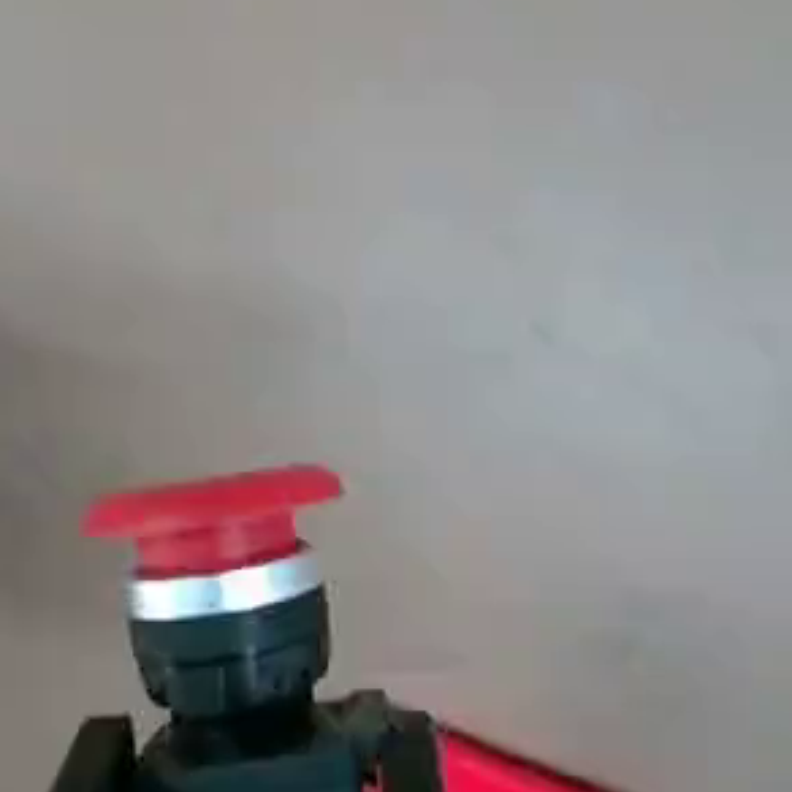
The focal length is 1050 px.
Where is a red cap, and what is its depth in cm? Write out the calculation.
Pixel: (223, 522)
Edges: (208, 477), (222, 571)
Size in pixels = √((222 − 208)² + (571 − 477)²) = 95 px
True size ≈ 1.4 cm
Depth = focal length × true size ÷ size in pixels = 1050 × 1.4 ÷ 95 = 15.5 cm
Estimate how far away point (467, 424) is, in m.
0.316
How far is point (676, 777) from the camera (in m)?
0.331
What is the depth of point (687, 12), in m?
0.305
